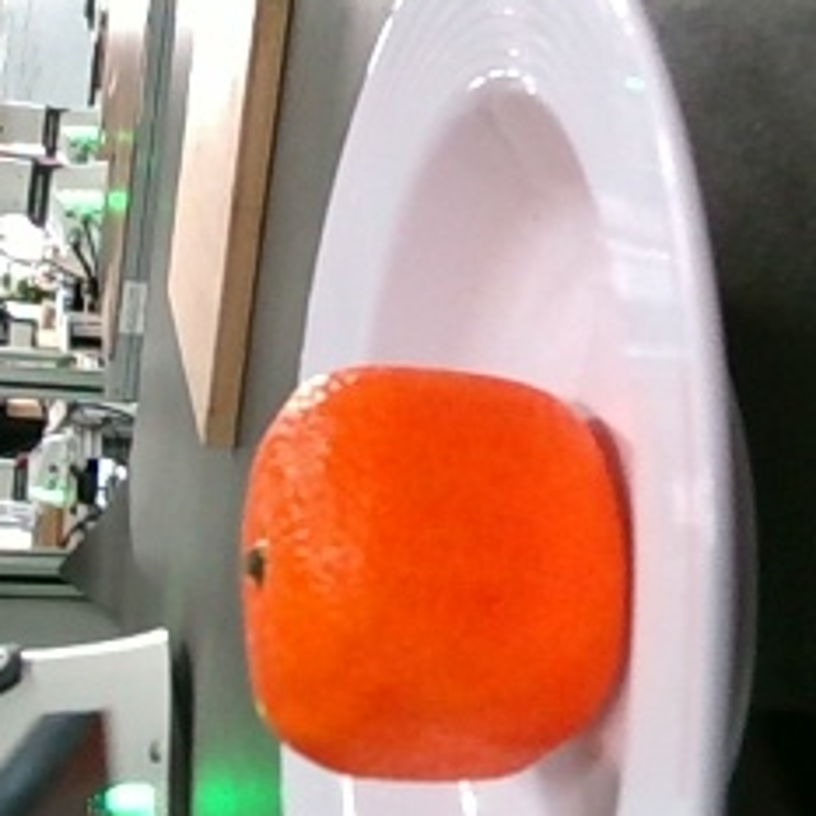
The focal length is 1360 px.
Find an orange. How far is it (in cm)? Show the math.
Position in the image: (432, 516)
Opposite edges: (436, 372), (436, 779)
Apparent size = 779 - 372 = 407 px
Actual size ≈ 6.0 cm
Depth = focal length × actual size / apparent size = 1360 × 6.0 / 407 = 20.0 cm
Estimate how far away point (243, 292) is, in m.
0.656
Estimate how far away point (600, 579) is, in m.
0.194
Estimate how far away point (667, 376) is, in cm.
13.1
